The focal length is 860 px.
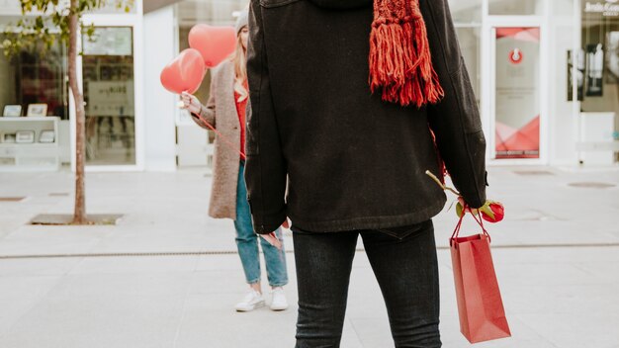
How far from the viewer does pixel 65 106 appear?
49.6 feet

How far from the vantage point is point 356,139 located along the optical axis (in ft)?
7.83

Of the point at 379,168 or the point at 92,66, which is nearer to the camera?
the point at 379,168

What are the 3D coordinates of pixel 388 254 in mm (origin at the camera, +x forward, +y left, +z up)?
(2479, -228, -233)

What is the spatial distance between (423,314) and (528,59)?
13862mm

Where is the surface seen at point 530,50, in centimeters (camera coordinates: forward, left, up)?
(1562, -403, 224)

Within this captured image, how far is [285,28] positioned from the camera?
242 cm

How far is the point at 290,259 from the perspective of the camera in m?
6.91

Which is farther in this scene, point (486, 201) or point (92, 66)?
point (92, 66)

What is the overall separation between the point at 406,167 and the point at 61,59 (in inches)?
533

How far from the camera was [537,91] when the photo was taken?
15.7 m

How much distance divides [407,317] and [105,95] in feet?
42.5

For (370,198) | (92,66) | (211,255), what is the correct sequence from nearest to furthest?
(370,198), (211,255), (92,66)

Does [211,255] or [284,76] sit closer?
[284,76]

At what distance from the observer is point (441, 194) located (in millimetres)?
2506

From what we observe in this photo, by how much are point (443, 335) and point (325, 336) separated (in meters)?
2.27

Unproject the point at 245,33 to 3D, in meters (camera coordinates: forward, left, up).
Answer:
(4.77, 0.35, 0.78)

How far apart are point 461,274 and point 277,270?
2.67m

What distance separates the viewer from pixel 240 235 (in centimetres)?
511

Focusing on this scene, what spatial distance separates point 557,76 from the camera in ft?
50.7

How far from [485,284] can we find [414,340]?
1.05 feet

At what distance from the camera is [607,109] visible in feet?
50.8

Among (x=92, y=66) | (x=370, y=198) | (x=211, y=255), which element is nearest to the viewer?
(x=370, y=198)
